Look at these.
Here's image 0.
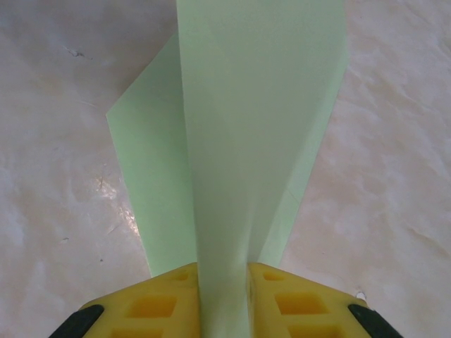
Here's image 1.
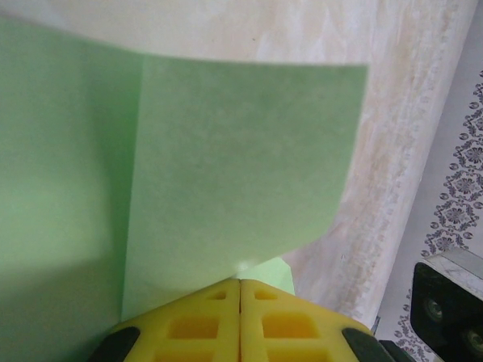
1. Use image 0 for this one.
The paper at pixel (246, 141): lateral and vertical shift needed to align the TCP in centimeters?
right by 1.0 cm / up by 2.8 cm
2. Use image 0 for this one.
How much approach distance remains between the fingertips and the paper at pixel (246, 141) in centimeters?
approximately 5.7 cm
